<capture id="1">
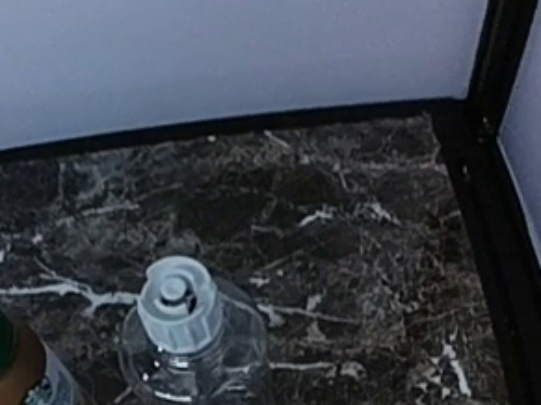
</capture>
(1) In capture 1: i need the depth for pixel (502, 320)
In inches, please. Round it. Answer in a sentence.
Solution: The depth of pixel (502, 320) is 17 inches.
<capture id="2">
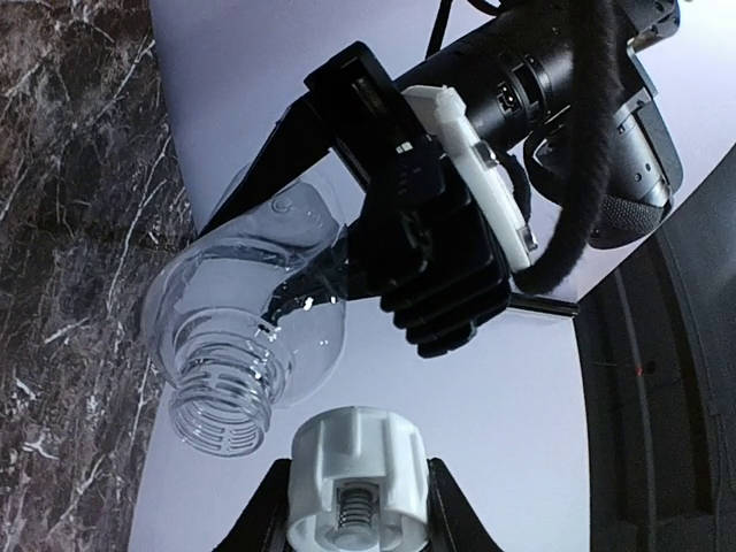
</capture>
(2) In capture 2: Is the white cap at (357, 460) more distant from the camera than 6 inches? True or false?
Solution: False.
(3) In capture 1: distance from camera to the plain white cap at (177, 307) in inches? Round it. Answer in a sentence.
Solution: Along the camera's viewing axis, the plain white cap at (177, 307) is 9 inches out.
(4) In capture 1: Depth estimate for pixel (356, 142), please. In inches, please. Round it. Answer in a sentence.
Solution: The camera sees pixel (356, 142) at a depth of 21 inches.
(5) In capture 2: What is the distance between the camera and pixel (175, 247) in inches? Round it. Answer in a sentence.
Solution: From the look of it, pixel (175, 247) is 26 inches from the camera.
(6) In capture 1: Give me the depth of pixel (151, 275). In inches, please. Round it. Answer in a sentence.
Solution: Relative to the camera, pixel (151, 275) sits at a depth of 10 inches.
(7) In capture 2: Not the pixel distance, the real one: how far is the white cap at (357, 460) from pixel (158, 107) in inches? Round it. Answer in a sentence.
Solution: The vector from the white cap at (357, 460) to pixel (158, 107) has a length of 22 inches.
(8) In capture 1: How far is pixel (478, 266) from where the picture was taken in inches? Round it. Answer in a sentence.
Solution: Seen from the camera, pixel (478, 266) lies at a depth of 18 inches.
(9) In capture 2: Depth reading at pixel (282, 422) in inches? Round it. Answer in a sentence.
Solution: Pixel (282, 422) has a depth from the camera of 28 inches.
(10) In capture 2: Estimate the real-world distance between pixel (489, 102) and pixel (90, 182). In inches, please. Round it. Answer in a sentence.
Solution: The Euclidean distance from pixel (489, 102) to pixel (90, 182) measures 16 inches.
